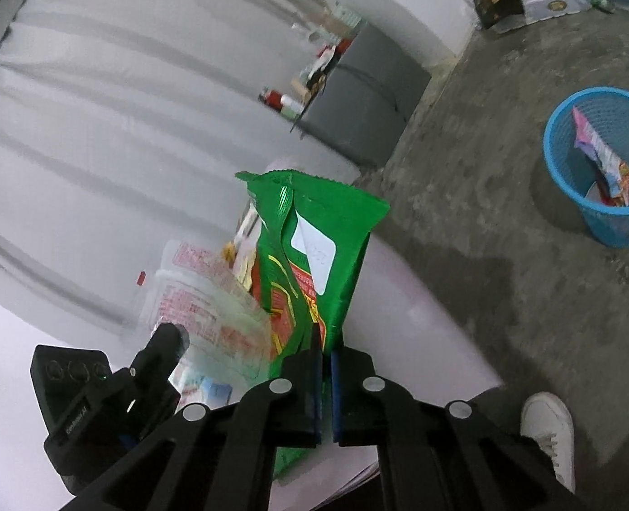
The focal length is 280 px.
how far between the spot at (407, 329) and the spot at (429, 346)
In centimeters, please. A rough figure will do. 2 centimeters
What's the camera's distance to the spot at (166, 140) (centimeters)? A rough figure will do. 98 centimeters
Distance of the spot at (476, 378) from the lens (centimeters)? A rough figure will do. 12 centimeters
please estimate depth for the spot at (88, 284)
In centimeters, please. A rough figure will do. 106 centimeters
